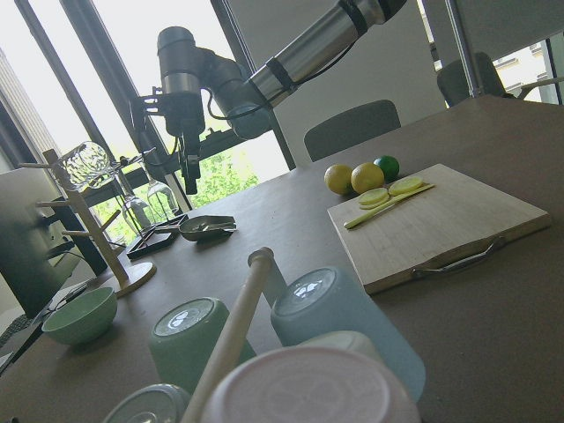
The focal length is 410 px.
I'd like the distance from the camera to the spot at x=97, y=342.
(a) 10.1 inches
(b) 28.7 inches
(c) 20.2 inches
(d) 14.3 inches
b
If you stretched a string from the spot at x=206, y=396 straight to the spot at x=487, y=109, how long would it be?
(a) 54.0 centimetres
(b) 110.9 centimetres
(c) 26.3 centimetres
b
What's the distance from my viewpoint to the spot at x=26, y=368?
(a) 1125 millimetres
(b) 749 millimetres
b
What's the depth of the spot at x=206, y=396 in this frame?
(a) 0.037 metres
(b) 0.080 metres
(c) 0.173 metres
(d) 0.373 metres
c
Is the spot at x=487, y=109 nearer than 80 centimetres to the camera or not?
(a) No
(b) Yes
a
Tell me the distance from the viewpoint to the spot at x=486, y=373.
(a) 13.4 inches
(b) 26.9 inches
a
